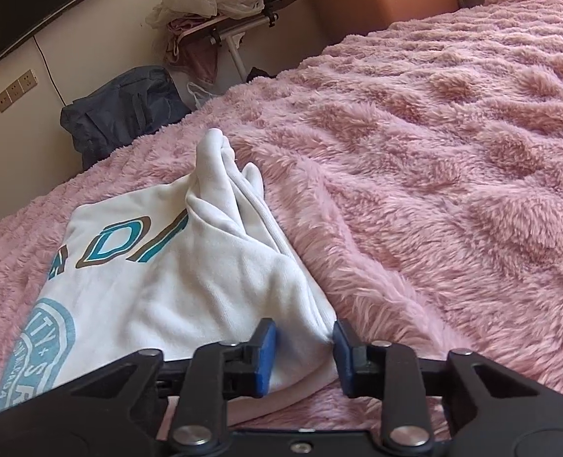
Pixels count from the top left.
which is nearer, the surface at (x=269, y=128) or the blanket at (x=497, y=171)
The blanket at (x=497, y=171).

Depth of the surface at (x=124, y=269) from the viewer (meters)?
Approximately 0.272 meters.

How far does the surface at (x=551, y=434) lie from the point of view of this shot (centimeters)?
Approximately 4.4 centimeters.

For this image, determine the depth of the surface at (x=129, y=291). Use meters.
Approximately 0.244 meters.

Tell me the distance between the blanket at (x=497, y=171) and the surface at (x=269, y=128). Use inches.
Approximately 10.7 inches.

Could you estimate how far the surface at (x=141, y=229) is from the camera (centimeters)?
Approximately 33.0 centimeters.

